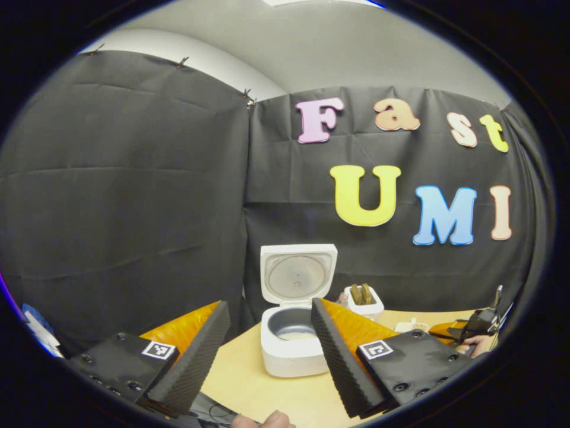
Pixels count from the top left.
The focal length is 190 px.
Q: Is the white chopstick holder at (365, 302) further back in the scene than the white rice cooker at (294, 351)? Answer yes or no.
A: Yes.
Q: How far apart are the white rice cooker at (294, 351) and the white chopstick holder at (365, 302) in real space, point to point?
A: Approximately 0.398 m.
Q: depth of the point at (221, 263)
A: Roughly 0.967 m.
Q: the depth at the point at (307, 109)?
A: 1.034 m.
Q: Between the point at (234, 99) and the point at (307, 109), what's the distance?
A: The distance is about 0.533 m.
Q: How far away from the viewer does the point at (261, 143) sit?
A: Around 1.172 m.
